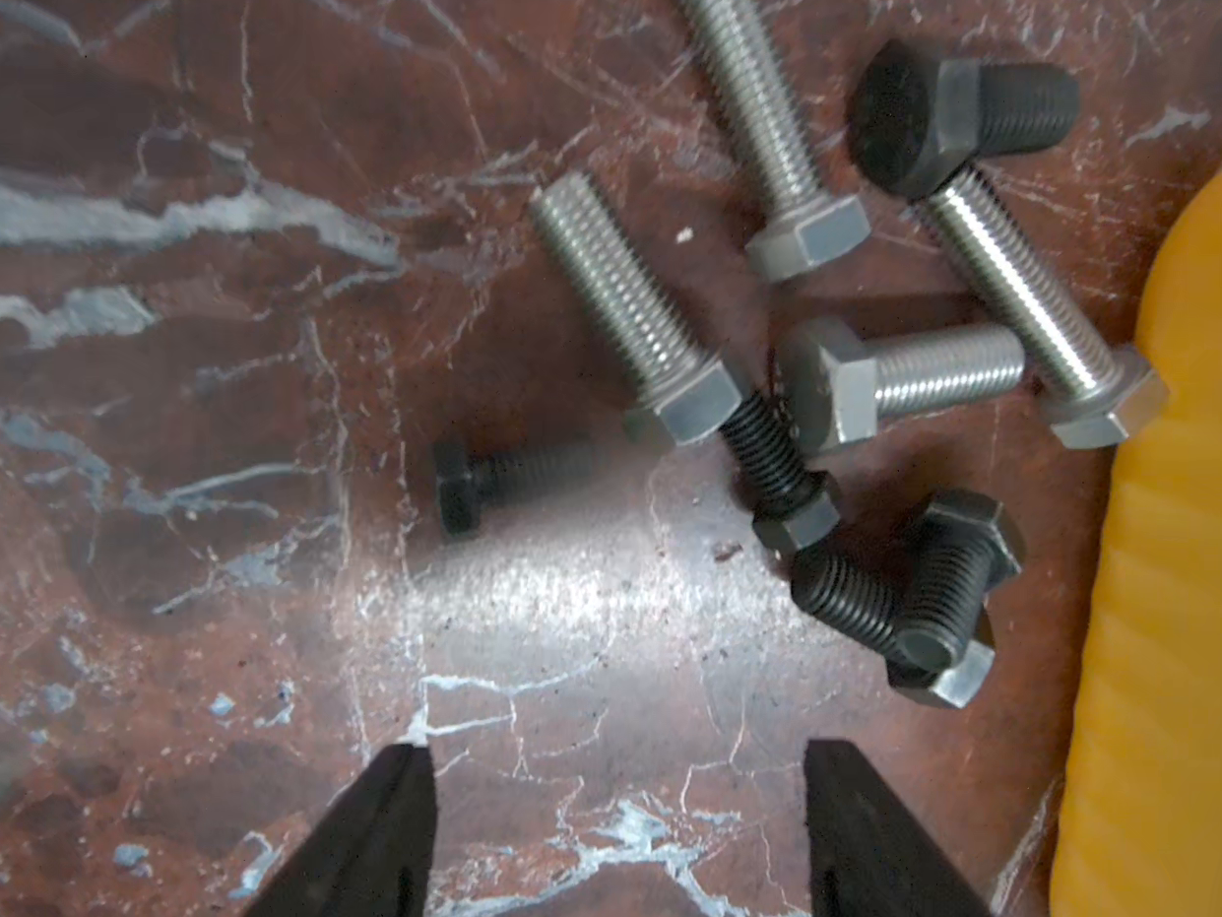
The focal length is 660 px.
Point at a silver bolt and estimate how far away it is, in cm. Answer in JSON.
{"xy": [690, 386], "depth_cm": 11.8}
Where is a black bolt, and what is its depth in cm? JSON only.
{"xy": [939, 111], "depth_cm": 11.5}
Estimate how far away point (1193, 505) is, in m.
0.135
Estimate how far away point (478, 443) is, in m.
0.136
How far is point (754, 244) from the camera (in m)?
0.127
